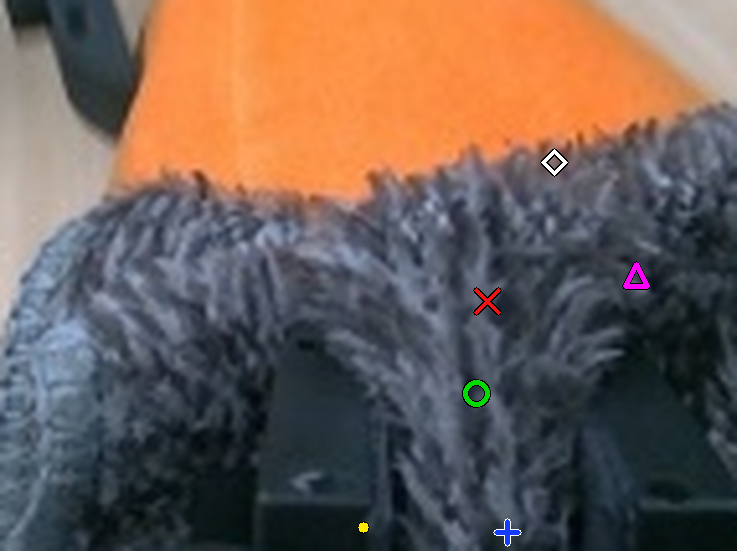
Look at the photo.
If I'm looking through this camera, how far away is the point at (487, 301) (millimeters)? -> about 84 mm
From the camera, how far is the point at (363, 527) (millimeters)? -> about 70 mm
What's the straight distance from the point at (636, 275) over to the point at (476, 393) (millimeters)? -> about 18 mm
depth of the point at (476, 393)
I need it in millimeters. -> about 81 mm
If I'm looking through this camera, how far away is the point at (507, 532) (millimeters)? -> about 78 mm
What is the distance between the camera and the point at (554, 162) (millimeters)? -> about 92 mm
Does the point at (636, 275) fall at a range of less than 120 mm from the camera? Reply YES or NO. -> YES
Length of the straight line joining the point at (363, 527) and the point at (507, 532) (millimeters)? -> about 13 mm
